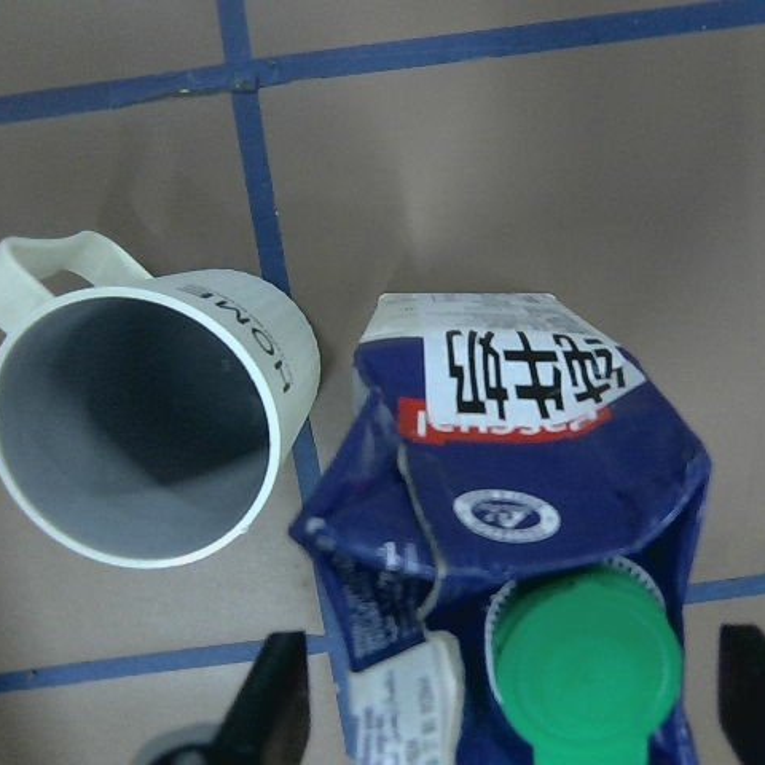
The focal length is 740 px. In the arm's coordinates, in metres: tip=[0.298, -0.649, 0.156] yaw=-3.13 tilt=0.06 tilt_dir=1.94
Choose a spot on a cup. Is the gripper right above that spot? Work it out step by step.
Cup: at (149, 402)
Spot straight below the gripper: (508, 649)
Offset right in the image ≈ -0.131 m
Offset up in the image ≈ 0.030 m
Image right, in the arm's axes = (cos(yaw), sin(yaw)) = (cos(-3.13), sin(-3.13)) = (-1.000, -0.012)
Image up, in the arm's axes = (-sin(yaw), cos(yaw)) = (0.012, -1.000)
Move = offset right × image right + offset up × image up = -0.131 × (-1.000, -0.012) + 0.030 × (0.012, -1.000) = (0.131, -0.028) m
Goal = tip + move = (0.298, -0.649) + (0.131, -0.028) = (0.429, -0.677) m
Length of the move = √(0.131² + (-0.028)²) = 0.134 m
Lined up (within 0.02 m)? 0.134 ≥ 0.02, so no
